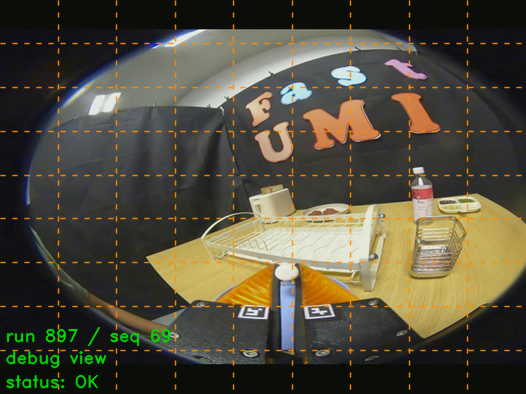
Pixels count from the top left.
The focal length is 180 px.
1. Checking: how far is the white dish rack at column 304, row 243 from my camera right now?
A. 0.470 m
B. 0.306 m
A
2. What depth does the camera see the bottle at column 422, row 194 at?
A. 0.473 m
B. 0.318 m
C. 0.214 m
B
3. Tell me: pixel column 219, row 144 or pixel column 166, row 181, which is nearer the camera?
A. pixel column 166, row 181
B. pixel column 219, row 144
A
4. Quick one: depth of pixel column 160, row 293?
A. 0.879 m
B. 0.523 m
A
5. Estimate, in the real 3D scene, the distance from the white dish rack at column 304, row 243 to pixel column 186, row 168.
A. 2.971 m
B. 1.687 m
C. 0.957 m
C
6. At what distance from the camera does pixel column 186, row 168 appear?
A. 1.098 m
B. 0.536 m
A
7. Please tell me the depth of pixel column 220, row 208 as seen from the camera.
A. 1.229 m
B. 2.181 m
A
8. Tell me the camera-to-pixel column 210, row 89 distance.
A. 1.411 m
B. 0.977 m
A
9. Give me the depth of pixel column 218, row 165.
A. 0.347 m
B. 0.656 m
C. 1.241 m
C
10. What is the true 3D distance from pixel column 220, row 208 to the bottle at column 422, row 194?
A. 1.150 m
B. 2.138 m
A
